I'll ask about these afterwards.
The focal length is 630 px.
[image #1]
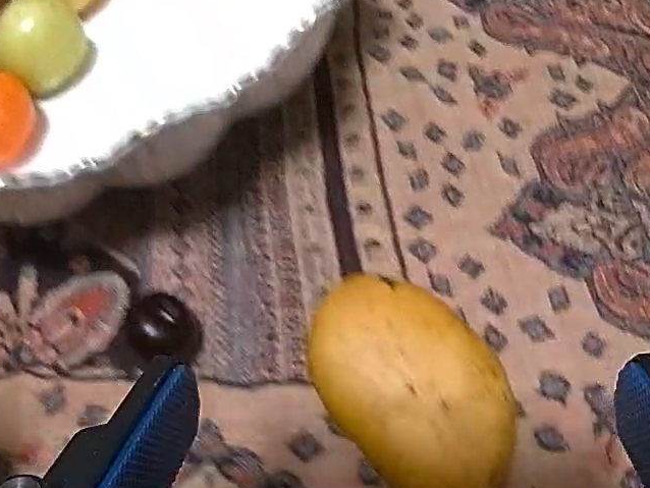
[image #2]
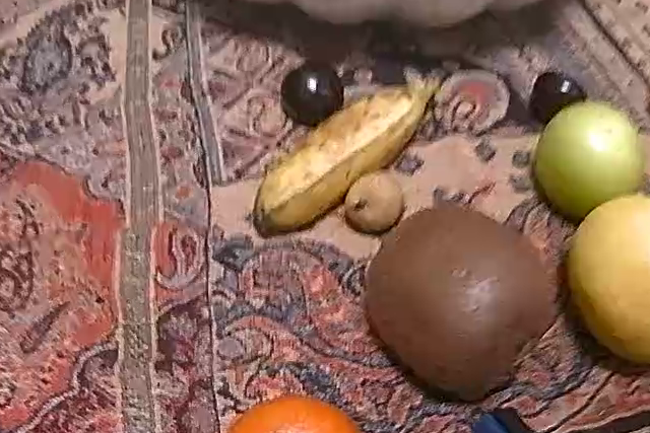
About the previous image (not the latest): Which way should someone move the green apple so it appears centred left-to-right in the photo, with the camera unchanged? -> right
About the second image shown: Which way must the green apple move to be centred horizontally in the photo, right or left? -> left
